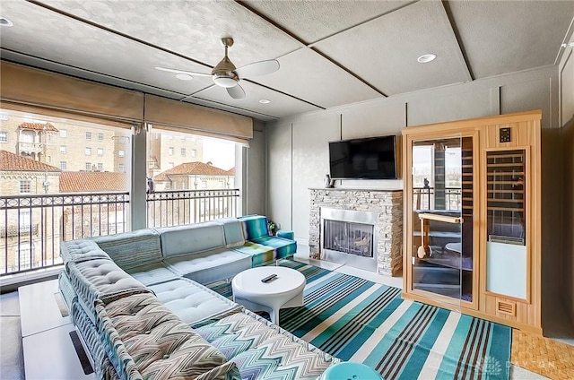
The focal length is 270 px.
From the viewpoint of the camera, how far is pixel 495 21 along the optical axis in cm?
209

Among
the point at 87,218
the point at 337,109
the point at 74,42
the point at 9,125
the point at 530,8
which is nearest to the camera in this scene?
the point at 530,8

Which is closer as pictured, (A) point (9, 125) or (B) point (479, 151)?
(B) point (479, 151)

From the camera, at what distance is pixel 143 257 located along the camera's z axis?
3004 mm

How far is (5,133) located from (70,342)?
263cm

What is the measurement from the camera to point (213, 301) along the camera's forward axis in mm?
2104

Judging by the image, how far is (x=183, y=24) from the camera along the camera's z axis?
7.10ft

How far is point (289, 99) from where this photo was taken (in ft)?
13.9

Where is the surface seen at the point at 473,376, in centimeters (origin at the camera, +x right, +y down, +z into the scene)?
(128, 128, 184)

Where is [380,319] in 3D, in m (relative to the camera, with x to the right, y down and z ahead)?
(0.90, 1.25, 2.58)

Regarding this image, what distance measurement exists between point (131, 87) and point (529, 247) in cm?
490

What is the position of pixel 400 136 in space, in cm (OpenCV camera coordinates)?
(168, -79, 397)

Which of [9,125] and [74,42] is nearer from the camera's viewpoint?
[74,42]

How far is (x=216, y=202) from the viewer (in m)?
5.31

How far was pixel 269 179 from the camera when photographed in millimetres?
5820

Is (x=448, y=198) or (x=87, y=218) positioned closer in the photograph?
(x=448, y=198)

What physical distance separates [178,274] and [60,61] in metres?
2.60

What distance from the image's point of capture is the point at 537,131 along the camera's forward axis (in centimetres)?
235

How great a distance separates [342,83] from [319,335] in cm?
294

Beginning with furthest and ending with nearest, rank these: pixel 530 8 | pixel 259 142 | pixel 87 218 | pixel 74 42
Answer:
1. pixel 259 142
2. pixel 87 218
3. pixel 74 42
4. pixel 530 8

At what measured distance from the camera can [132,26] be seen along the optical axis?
7.20 ft

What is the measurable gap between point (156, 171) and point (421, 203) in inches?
153

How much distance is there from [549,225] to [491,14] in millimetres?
2333
